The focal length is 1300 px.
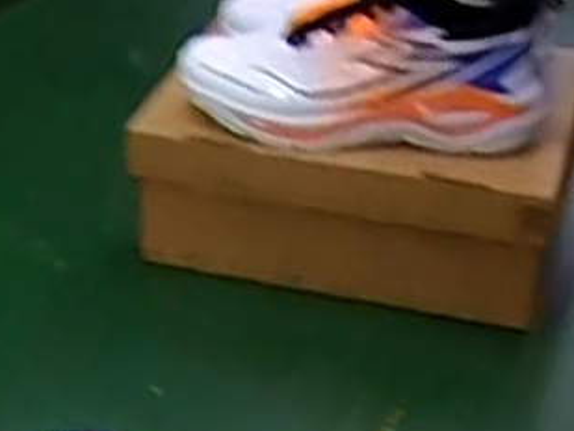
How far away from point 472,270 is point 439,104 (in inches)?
4.71

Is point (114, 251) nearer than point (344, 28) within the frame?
No

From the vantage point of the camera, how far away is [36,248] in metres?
1.02

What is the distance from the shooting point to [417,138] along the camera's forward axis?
927mm

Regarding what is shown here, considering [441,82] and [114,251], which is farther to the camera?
[114,251]

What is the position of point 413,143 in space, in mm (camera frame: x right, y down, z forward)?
(90, -51, 928)

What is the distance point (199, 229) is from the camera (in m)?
0.98

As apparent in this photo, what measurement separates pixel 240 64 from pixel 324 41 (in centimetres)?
7.0

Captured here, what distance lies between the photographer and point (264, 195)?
949 mm

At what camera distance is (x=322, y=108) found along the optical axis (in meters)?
0.93

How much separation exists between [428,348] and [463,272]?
0.07m

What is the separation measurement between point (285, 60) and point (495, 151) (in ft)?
0.53

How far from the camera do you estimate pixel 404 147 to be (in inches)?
36.28

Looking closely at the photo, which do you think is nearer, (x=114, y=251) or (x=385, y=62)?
(x=385, y=62)

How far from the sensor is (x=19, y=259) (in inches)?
40.09

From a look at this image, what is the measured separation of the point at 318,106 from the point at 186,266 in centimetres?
17.0

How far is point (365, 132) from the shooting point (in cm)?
92.5

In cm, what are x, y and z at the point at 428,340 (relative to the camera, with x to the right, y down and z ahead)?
(10.4, 9.3, 95.8)

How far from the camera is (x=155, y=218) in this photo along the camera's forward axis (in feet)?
3.25

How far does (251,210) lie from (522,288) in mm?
205

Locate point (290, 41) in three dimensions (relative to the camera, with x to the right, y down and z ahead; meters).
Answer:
(0.003, -0.124, 0.939)
